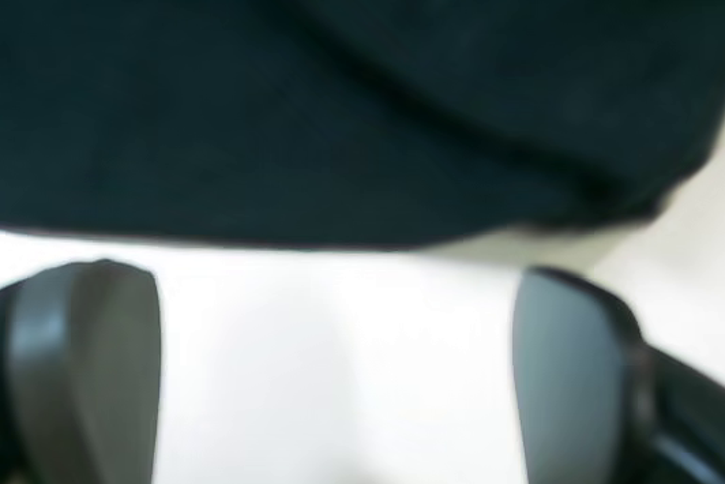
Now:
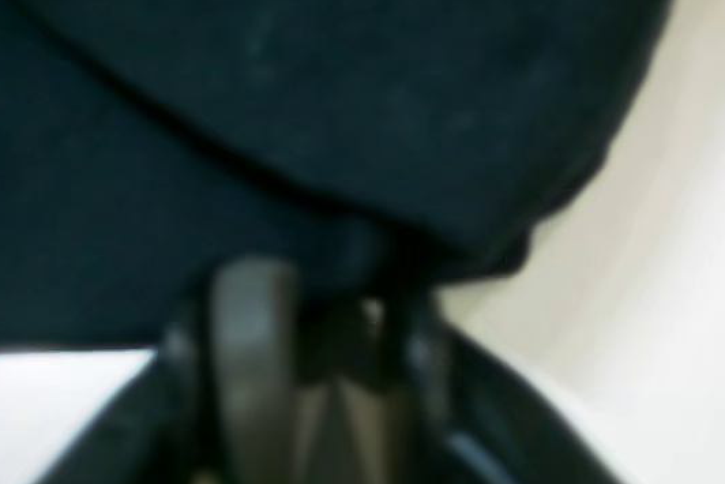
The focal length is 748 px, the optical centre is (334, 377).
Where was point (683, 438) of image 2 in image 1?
out of view
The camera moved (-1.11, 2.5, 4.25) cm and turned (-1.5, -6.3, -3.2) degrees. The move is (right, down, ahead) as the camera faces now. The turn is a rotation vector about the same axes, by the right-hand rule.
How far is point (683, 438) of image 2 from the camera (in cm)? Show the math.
Same point in image 1: out of view, so can't triangulate
Depth ~ 10.7 cm
